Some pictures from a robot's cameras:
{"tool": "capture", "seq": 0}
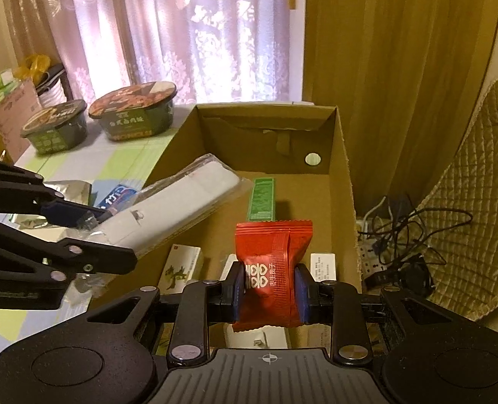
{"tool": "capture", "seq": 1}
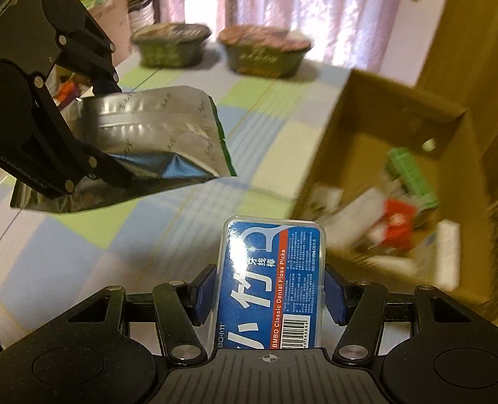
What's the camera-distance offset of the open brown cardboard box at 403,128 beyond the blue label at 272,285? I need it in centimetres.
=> 31.0 cm.
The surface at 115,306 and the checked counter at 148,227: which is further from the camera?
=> The checked counter at 148,227.
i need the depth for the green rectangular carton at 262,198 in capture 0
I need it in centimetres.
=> 34.0 cm.
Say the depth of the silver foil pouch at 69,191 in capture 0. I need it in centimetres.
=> 43.1 cm.
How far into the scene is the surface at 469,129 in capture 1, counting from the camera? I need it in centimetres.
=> 32.5 cm.
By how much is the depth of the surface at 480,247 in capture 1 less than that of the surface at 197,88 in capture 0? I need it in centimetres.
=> 131.1 cm.
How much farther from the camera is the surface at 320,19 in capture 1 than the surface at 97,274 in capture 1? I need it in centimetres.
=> 92.9 cm.
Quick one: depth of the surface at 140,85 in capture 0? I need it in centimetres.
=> 59.1 cm.
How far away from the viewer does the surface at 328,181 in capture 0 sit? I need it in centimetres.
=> 44.8 cm.
